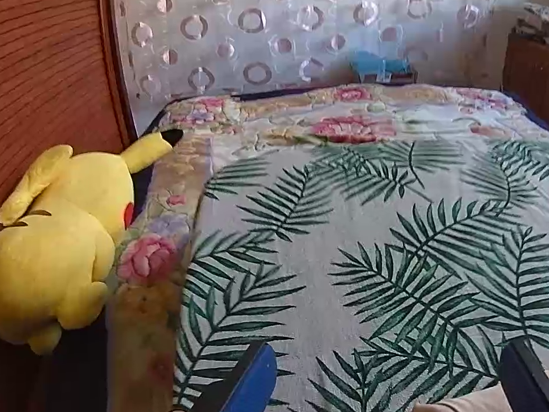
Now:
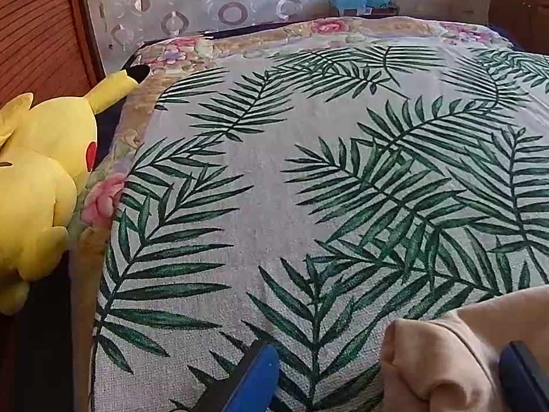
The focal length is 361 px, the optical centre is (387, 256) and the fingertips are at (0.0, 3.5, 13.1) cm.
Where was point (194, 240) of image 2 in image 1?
[259, 331]
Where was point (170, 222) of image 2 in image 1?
[236, 313]
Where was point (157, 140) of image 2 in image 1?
[213, 230]
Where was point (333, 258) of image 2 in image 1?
[375, 352]
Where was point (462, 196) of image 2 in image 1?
[476, 298]
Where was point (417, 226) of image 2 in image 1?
[440, 325]
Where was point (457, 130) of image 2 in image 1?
[473, 233]
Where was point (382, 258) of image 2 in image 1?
[413, 352]
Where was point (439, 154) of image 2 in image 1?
[458, 259]
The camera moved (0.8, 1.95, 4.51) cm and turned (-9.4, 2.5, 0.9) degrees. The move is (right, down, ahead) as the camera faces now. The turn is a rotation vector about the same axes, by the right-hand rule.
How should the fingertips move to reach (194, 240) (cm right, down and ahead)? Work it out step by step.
Same point in image 1: (259, 331)
Lens distortion: too large to triangulate
Depth ~ 14.8 cm
Right of the camera ~ -8.8 cm
Down from the camera ~ -0.7 cm
Offset = (right, down, depth) - fingertips = (-8.8, -0.7, 14.8) - (0.0, 3.5, 13.1) = (-8.8, -4.2, 1.7) cm
Would the fingertips close on that exact spot? no
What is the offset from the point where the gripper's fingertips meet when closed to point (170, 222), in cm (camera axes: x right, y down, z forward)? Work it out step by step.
Same point in image 1: (236, 313)
Lens distortion: too large to triangulate
Depth ~ 15.4 cm
Right of the camera ~ -10.7 cm
Down from the camera ~ -1.7 cm
Offset = (right, down, depth) - fingertips = (-10.7, -1.7, 15.4) - (0.0, 3.5, 13.1) = (-10.7, -5.2, 2.3) cm
Would the fingertips close on that exact spot? no
